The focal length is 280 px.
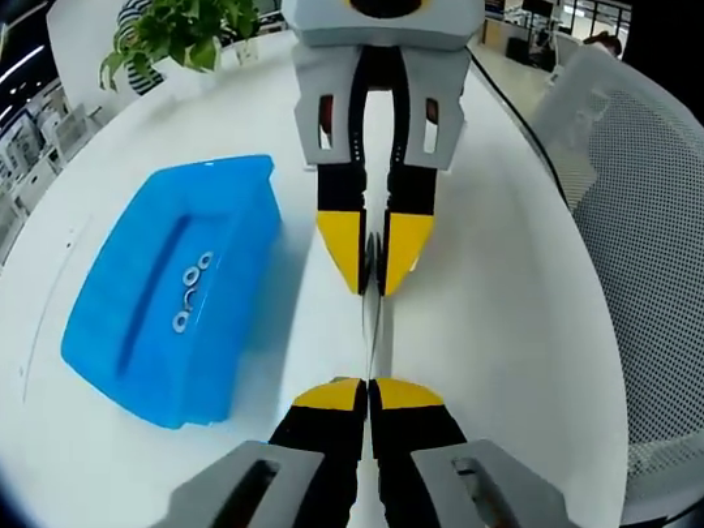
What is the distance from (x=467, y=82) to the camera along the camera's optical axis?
36.8 centimetres

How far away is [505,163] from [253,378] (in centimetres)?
27.5

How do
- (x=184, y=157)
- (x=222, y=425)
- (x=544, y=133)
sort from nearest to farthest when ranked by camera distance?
(x=222, y=425), (x=544, y=133), (x=184, y=157)

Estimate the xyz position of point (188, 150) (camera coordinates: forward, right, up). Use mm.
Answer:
(300, -222, 149)

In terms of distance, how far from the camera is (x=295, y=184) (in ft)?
0.75

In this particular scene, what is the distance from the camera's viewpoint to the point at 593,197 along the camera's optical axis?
0.655 ft

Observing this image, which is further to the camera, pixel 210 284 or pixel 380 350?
pixel 380 350

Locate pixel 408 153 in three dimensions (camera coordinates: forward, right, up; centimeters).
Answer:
(11.4, 2.5, 4.9)

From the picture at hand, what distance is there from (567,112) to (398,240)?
0.960 ft

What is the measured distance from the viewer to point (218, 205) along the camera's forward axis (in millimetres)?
202

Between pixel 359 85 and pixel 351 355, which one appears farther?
pixel 351 355

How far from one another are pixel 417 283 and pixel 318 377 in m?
0.08

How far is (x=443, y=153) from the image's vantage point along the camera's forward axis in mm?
113

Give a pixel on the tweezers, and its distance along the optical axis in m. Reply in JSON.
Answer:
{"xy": [374, 317], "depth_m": 0.153}

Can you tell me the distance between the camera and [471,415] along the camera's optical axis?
0.12 metres

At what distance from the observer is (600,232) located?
190 mm

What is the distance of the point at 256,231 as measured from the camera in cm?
16.0

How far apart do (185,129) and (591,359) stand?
56.0cm
